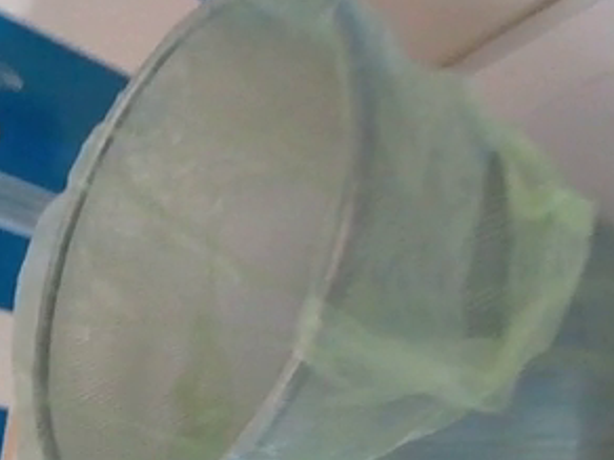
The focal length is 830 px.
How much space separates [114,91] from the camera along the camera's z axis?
77.8 cm

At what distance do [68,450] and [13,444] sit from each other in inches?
19.70

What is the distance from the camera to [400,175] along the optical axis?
0.291 m

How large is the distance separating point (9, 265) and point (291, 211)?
0.512m

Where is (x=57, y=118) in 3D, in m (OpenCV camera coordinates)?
(-0.249, -0.111, 0.815)

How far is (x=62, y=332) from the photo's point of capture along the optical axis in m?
0.462

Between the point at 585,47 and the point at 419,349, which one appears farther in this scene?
the point at 585,47

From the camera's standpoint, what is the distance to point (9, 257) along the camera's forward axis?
92.4 centimetres

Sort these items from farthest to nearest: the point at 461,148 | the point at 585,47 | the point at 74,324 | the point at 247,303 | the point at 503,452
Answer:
the point at 585,47 > the point at 247,303 > the point at 74,324 > the point at 503,452 > the point at 461,148

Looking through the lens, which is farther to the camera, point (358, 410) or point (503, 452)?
point (503, 452)

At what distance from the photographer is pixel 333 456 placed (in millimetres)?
302

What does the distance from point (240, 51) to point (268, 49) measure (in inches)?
0.63

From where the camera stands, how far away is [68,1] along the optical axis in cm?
67.5

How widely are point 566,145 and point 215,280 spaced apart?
0.848 ft

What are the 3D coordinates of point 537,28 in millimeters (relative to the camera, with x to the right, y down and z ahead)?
(171, -150, 650)

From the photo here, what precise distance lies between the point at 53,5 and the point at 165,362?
347mm

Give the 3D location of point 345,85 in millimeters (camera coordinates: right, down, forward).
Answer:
(13, -52, 305)

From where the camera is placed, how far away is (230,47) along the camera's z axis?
44.1 cm

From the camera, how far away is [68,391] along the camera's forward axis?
440 mm

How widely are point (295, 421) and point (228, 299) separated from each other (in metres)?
0.255

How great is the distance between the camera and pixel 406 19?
0.692 m

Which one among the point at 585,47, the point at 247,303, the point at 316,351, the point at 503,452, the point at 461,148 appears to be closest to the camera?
the point at 316,351
